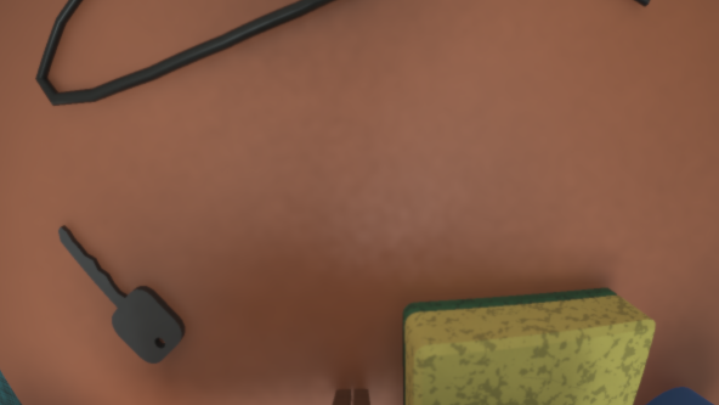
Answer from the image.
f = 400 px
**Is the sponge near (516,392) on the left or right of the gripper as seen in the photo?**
Right.

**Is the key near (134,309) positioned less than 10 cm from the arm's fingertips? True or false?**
True.

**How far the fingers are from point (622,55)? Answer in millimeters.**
Roughly 140 mm.

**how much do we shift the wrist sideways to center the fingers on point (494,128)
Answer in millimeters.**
Right by 42 mm.

